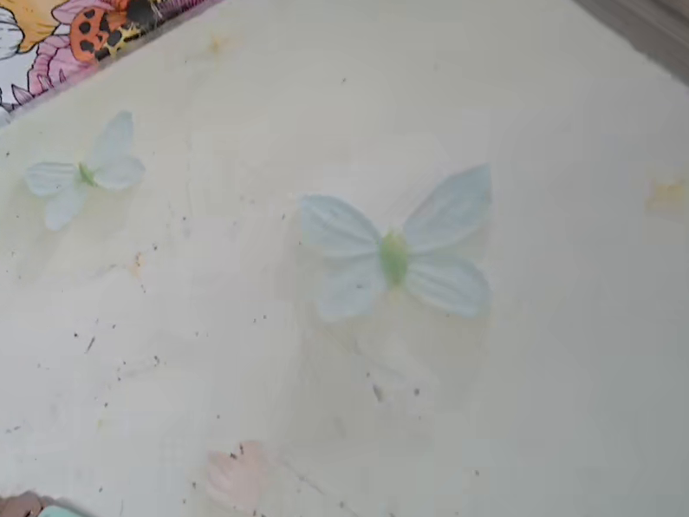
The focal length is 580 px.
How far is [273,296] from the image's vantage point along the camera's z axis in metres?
0.345

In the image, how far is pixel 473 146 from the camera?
377mm

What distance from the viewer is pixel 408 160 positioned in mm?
379

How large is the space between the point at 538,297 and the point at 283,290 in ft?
0.402

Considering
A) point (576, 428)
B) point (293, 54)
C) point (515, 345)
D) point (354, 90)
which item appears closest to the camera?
point (576, 428)

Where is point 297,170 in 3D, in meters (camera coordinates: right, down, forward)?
(-0.033, -0.053, 0.389)

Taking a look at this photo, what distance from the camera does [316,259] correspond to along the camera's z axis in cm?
35.2

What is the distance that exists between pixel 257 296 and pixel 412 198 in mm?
102

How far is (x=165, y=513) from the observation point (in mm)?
290

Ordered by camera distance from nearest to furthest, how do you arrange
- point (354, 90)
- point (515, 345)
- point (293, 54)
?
point (515, 345)
point (354, 90)
point (293, 54)

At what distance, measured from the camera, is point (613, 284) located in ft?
1.065

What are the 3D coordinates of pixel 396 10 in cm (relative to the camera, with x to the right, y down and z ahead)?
(3.1, -16.5, 44.8)

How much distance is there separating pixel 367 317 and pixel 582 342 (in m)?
0.092

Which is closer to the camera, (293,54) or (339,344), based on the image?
(339,344)

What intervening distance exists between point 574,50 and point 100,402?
33.7cm

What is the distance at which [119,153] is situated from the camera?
42.6 centimetres

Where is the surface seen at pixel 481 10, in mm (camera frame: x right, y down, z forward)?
(81, -152, 431)

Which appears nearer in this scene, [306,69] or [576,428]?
[576,428]

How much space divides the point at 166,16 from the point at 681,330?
44.2 cm

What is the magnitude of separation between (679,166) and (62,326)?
1.125 ft

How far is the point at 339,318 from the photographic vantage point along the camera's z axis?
33.2 centimetres

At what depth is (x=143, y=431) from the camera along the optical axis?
1.023 ft

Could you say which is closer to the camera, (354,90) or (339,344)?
(339,344)
